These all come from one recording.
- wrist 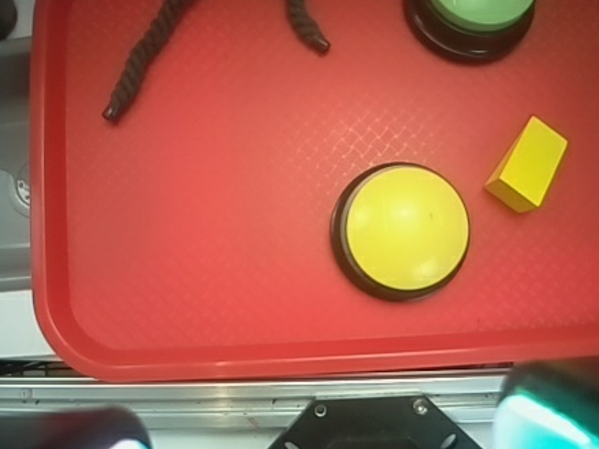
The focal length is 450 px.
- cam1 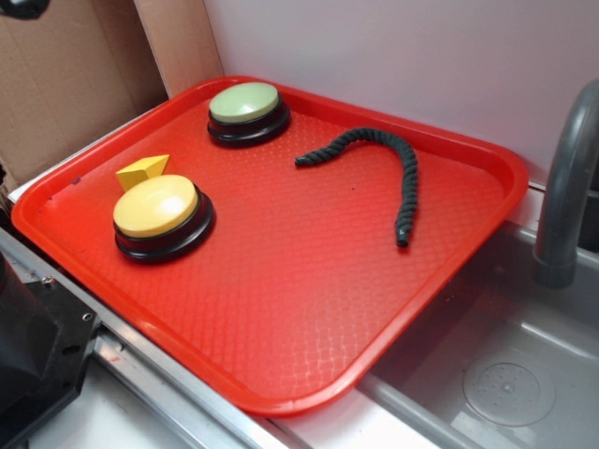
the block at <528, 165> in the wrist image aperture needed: 3.4 cm
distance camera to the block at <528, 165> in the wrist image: 27.7 cm
